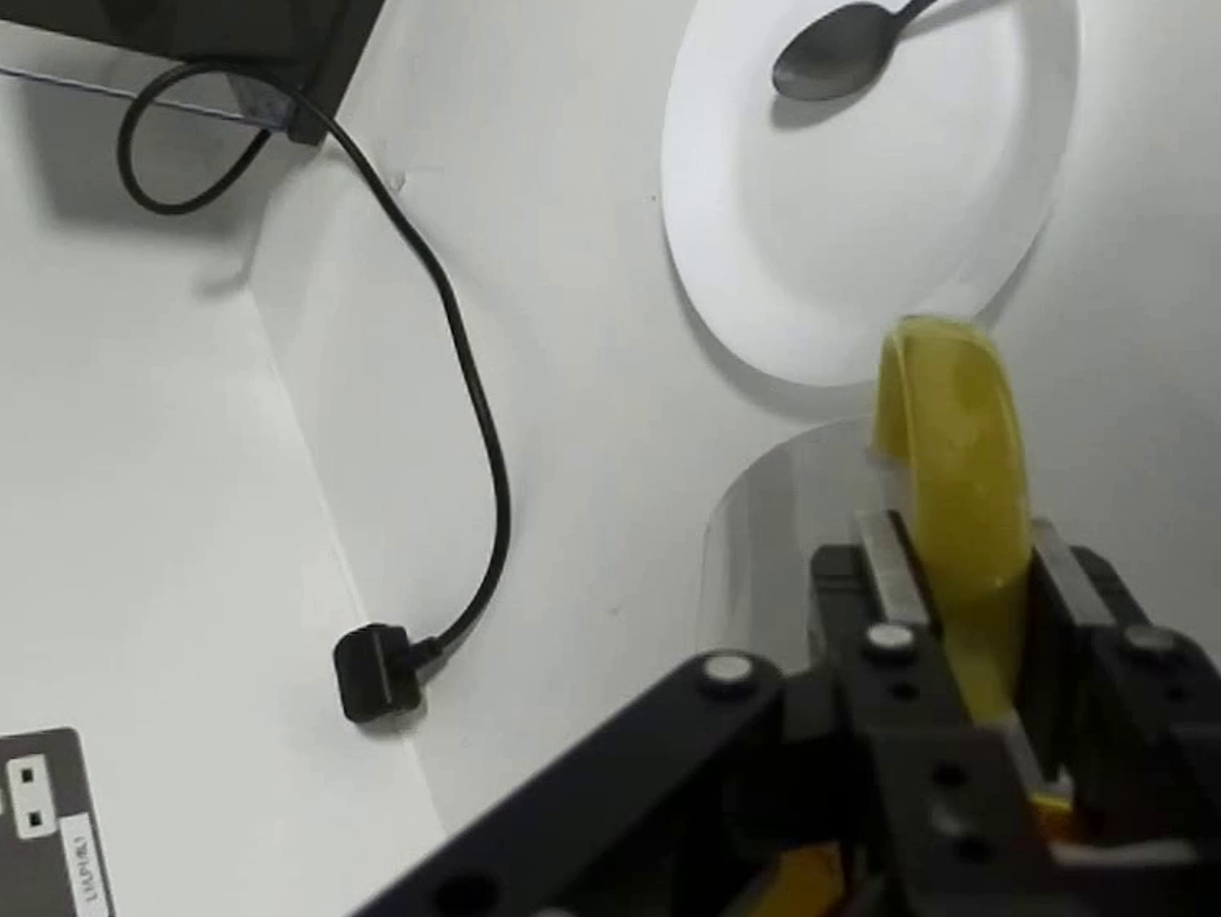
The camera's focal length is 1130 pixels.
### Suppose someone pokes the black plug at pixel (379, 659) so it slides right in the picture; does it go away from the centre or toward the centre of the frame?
toward the centre

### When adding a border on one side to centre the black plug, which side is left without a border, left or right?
right

